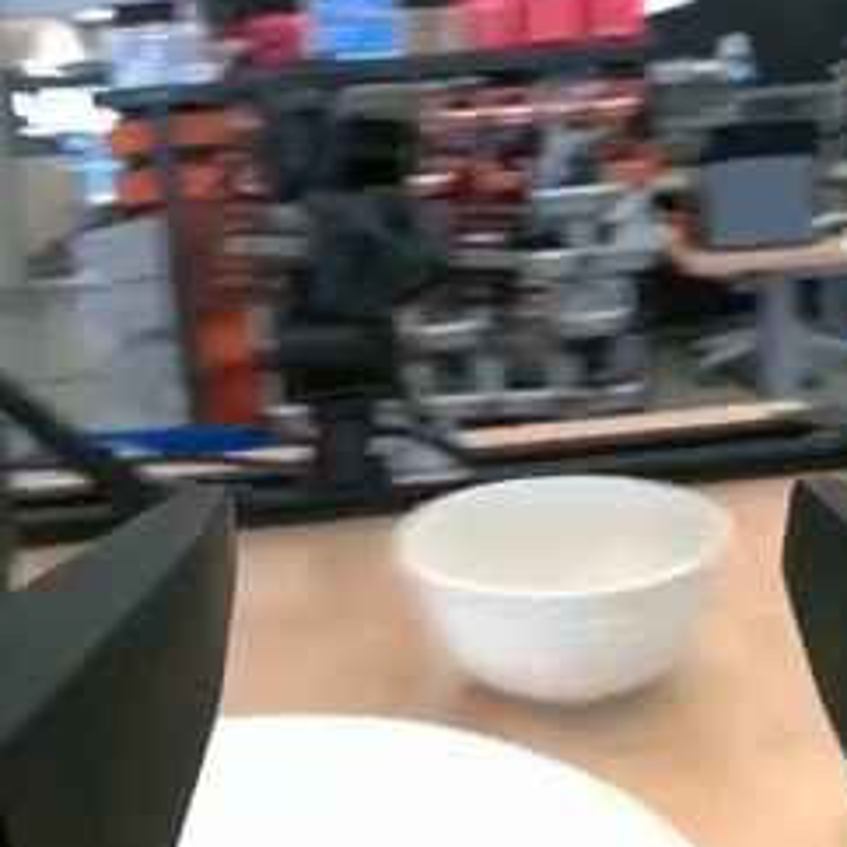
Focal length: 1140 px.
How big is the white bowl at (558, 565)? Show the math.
True size ~ 12.0 cm
Edges: (421, 589), (708, 589)
Size in the image = 708 - 421 = 287 px
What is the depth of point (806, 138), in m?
2.345
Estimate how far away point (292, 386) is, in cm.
76.1
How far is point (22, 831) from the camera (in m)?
0.062
